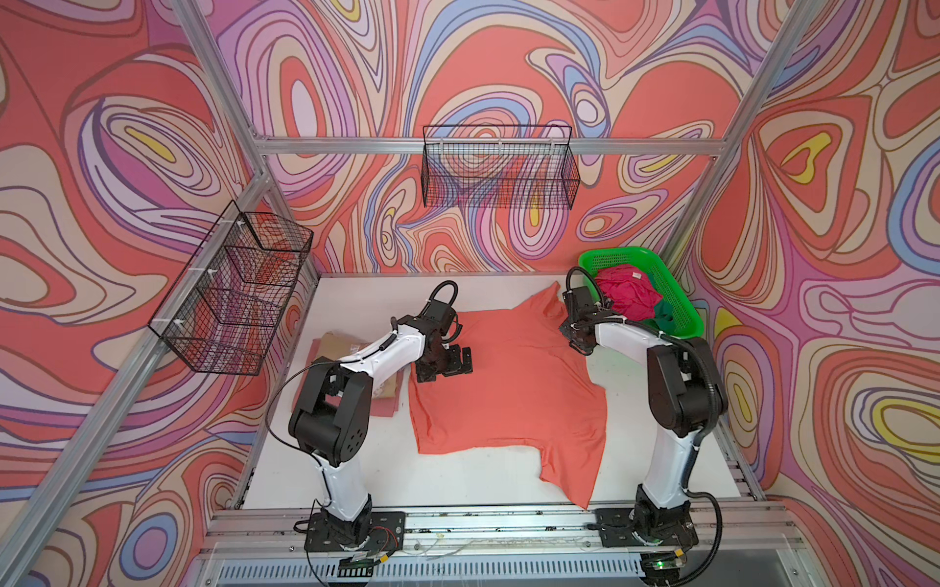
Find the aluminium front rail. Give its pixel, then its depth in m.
(721, 528), 0.706 m
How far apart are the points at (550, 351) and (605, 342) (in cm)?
30.6
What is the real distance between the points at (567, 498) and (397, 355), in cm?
50.7
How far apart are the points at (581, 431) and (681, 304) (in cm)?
50.1
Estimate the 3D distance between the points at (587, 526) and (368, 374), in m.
0.574
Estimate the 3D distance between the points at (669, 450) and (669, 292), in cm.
65.8
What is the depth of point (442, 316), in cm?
77.7
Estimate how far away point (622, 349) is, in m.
0.667
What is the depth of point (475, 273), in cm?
128.8
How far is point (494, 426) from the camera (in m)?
0.885
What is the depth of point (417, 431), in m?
0.880
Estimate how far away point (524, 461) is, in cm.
84.6
